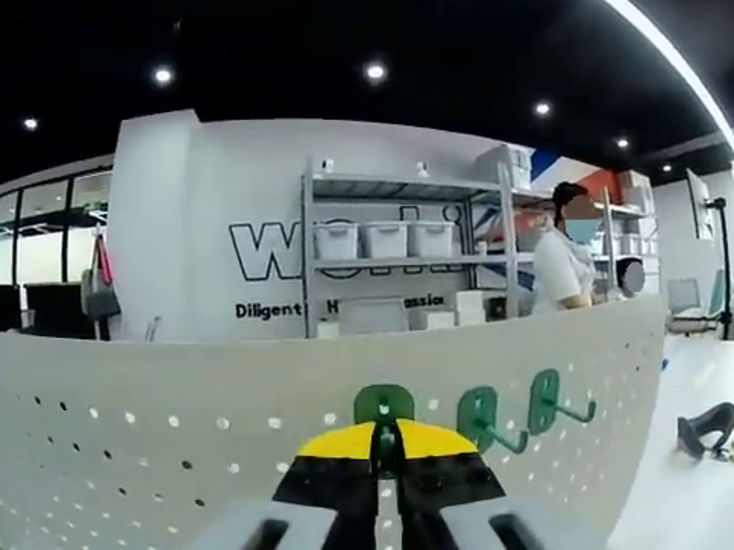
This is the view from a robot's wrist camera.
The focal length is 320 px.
The green hook at (382, 405) has a depth from the camera of 0.12 meters.
Between pixel (419, 78) and pixel (185, 311), the nearer to the camera turns out to be pixel (185, 311).
Relative to the camera, pixel (392, 291) is deeper than pixel (572, 273) by 1.52 meters.
Pixel (519, 281) lies at roughly 2.71 meters from the camera.
The camera depth at pixel (395, 547) is 0.14 meters.
From the lens, pixel (290, 329) is about 2.49 meters away.
